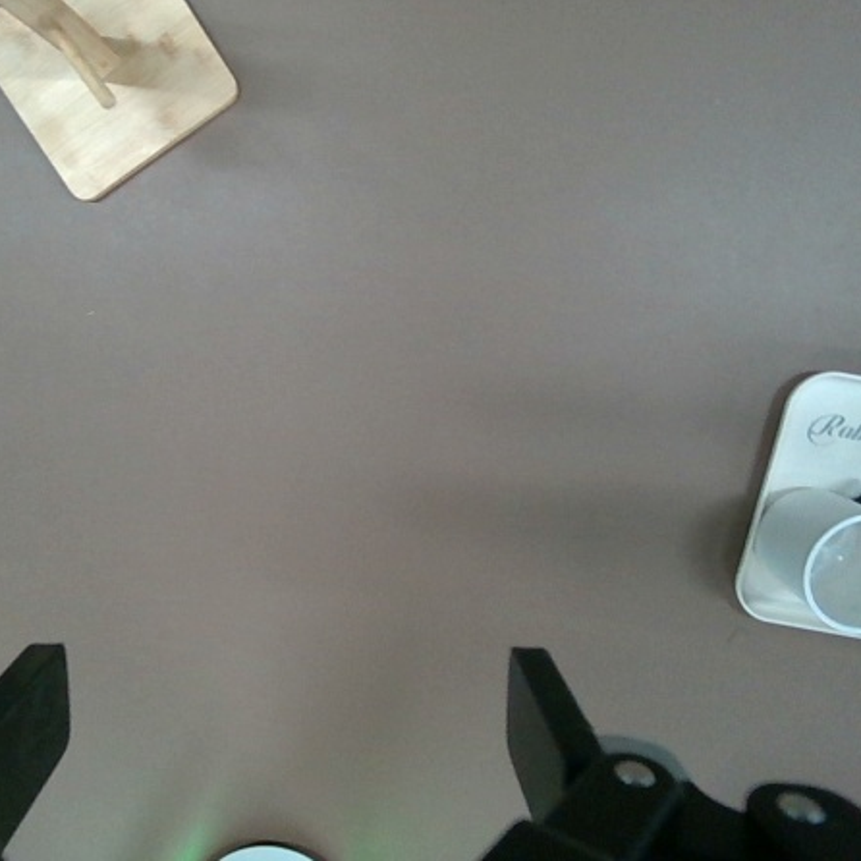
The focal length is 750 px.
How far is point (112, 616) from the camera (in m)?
0.677
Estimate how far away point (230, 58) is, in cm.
59.4
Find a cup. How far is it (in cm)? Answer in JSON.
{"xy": [858, 562], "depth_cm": 61.1}
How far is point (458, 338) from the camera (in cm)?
62.3
